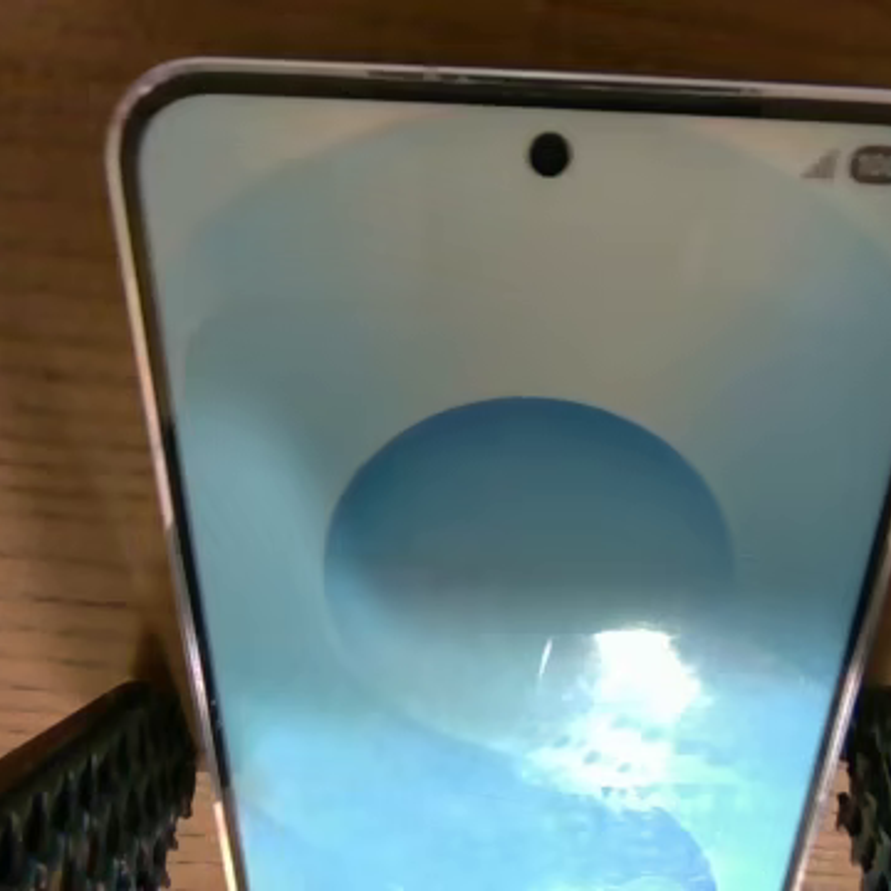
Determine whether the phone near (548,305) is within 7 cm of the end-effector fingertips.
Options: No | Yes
Yes

